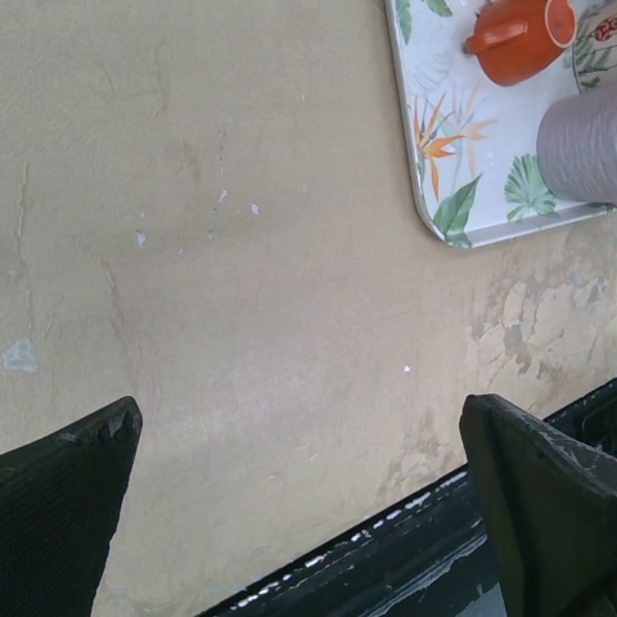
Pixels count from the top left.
### If the fingertips moved straight toward the handle located at (501, 32) and could travel 68 cm, would they fall short of it? Answer in JSON.
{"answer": false}

### Take the handle located at (501, 32) as the reference point: in the frame, is the patterned tray located at (486, 202) up or down from it? Answer in JSON.
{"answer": "down"}

### Which way do you shift the gripper sideways to widen the gap between it and the patterned tray located at (486, 202)? Answer in JSON.
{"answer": "left"}

### If the gripper travels 18 cm the way it's pointing, do its fingertips stop short of the point level with the patterned tray located at (486, 202)? Answer in JSON.
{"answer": true}

